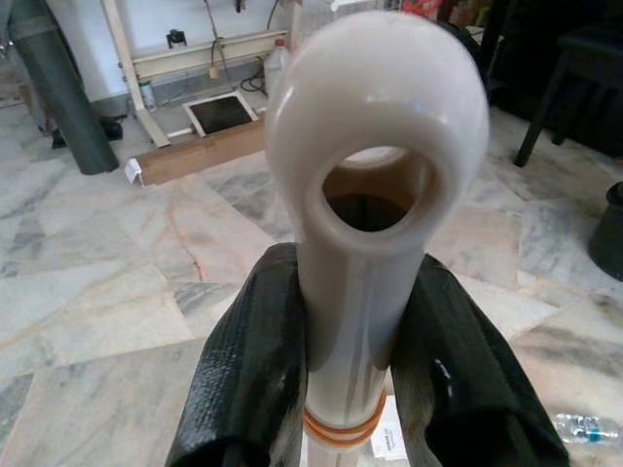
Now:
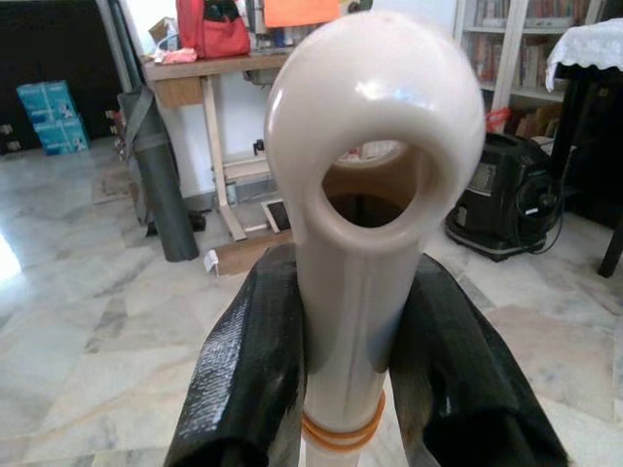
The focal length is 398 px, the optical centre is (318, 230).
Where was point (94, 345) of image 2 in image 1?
[12, 269]
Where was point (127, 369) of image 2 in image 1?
[54, 289]
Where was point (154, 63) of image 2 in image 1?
out of view
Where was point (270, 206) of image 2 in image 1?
[193, 108]
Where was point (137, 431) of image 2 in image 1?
[76, 346]
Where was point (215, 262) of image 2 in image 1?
[138, 171]
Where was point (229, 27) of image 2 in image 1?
out of view
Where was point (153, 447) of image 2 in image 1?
[97, 358]
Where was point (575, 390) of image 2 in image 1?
[488, 267]
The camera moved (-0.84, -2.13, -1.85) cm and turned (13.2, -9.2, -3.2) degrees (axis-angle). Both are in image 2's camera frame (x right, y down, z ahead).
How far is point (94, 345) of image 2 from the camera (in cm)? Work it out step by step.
Match in image 1: (12, 269)
Lens distortion: small
Without the rotation = (12, 269) rotated by (-13.2, 9.2, 3.2) degrees = (89, 342)
Parallax in x = 89 - 94 = -5 px, too small to triangulate
Estimated depth ~ 116.1 cm
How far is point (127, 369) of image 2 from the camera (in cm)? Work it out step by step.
Match in image 1: (54, 289)
Lens distortion: small
Without the rotation = (54, 289) rotated by (-13.2, 9.2, 3.2) degrees = (121, 365)
Parallax in x = 121 - 127 = -6 px, too small to triangulate
Estimated depth ~ 108.3 cm
